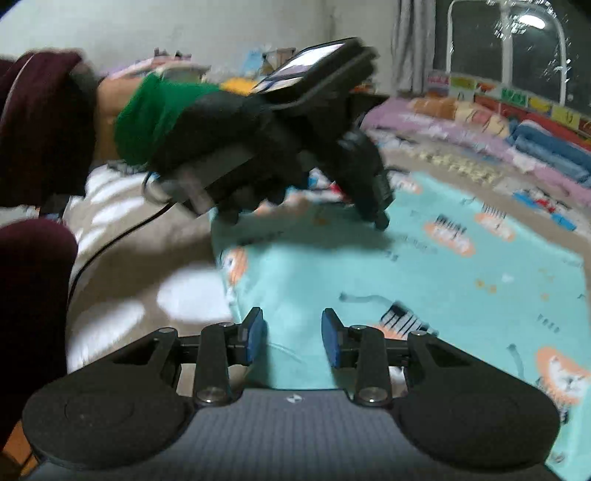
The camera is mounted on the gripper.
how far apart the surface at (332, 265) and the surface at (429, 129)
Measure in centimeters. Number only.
126.9
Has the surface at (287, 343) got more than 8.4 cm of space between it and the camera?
yes
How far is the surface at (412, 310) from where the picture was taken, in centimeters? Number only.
18.7
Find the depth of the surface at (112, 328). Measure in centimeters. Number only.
17.6
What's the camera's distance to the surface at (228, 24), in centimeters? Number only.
139.3
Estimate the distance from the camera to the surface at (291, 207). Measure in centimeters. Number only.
32.9
